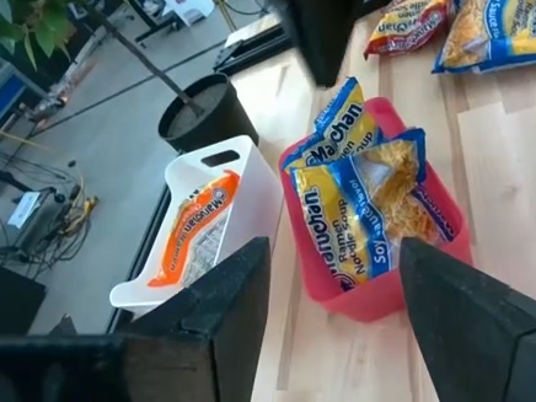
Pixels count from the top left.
In this picture, the white tray near (199,223) is positioned, with respect to the red tray near (376,301), to the left.
In image terms, the vertical direction the red tray near (376,301) must move to reach the white tray near (199,223) is up.
